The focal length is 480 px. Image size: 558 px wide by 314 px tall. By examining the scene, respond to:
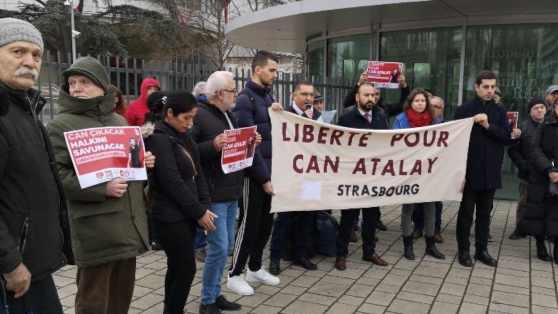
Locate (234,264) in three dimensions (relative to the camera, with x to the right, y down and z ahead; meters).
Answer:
(-0.42, 1.01, 4.49)

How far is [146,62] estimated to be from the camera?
306 inches

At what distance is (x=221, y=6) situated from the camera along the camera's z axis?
31190 millimetres

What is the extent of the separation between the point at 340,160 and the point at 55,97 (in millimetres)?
3375

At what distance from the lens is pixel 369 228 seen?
5.49 m

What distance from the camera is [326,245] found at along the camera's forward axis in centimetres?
575

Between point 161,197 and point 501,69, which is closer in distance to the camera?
point 161,197

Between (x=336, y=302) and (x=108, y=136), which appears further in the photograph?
(x=336, y=302)

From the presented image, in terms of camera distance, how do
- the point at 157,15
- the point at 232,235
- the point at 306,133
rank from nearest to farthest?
the point at 232,235
the point at 306,133
the point at 157,15

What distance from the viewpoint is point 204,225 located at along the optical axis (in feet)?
11.0

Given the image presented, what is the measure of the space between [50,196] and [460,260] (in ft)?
15.4

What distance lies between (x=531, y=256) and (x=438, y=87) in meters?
4.70

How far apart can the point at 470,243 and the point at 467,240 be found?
0.94 meters

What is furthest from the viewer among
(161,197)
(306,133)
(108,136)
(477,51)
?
(477,51)

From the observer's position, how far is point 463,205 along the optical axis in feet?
18.4

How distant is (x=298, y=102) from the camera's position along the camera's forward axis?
5172mm

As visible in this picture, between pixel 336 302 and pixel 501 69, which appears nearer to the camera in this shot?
pixel 336 302

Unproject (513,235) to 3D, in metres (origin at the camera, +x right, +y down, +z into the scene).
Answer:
(3.29, 1.10, 6.66)

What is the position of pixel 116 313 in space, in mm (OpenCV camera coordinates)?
(-1073, 1033, 3152)

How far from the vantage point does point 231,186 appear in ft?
13.3

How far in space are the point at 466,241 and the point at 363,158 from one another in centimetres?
162

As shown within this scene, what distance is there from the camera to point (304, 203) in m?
5.09

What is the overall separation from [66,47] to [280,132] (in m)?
27.6
